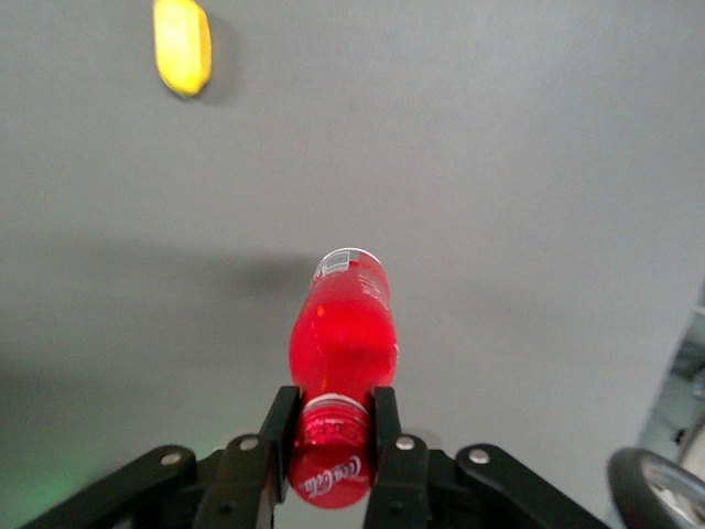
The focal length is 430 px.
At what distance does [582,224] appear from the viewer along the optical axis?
484 millimetres

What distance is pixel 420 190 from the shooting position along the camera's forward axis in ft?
1.511

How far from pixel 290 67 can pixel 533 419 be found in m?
0.519

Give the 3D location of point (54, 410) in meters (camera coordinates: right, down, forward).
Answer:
(-0.369, 0.177, 0.512)

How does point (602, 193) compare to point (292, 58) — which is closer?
point (292, 58)

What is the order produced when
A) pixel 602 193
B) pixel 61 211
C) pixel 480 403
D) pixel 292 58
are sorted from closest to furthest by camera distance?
pixel 292 58
pixel 61 211
pixel 602 193
pixel 480 403

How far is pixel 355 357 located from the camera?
157 mm

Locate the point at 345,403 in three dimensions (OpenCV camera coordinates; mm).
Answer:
(-4, 42, 129)

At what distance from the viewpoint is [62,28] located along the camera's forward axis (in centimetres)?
39.6

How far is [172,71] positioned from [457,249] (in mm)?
336

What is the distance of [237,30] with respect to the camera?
405 millimetres

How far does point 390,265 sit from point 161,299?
26.2cm

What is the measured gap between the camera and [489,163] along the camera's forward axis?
1.498 feet

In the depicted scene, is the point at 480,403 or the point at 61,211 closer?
the point at 61,211

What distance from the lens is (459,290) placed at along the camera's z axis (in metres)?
0.498

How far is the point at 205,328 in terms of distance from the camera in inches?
19.39

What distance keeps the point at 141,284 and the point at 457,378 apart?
391 millimetres
